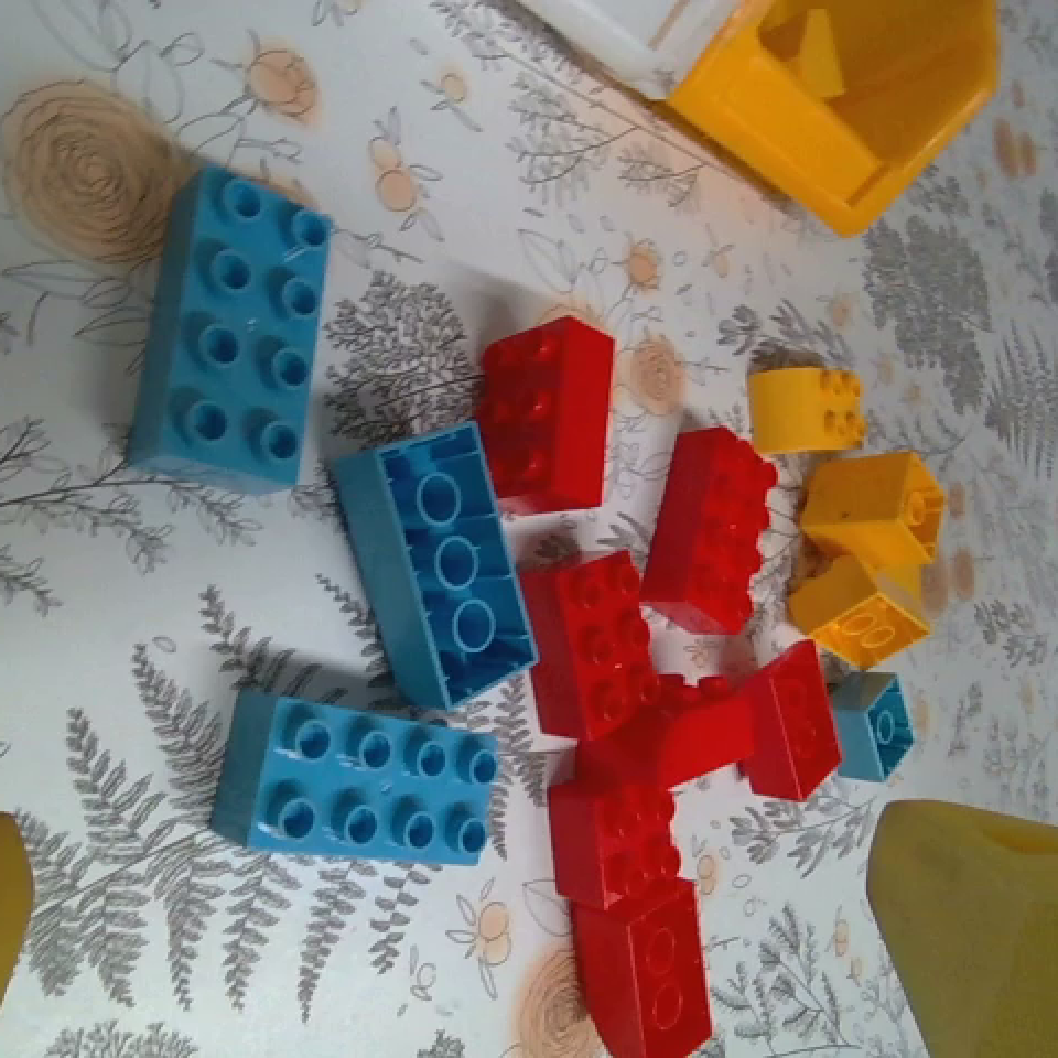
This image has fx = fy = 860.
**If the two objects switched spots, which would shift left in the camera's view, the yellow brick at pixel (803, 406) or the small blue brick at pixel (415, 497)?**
the yellow brick

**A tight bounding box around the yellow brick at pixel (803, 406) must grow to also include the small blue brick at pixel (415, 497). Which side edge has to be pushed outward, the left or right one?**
left

